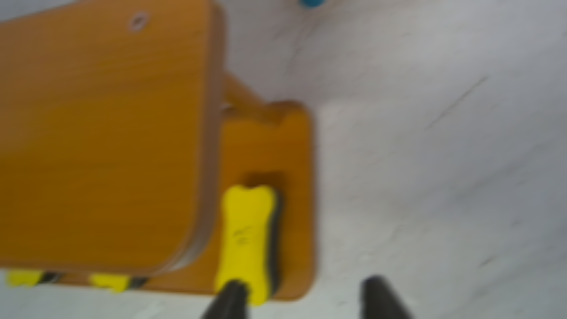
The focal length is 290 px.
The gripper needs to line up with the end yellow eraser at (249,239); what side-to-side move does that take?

37 millimeters to the left

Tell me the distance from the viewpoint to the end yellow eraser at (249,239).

approx. 196 millimeters

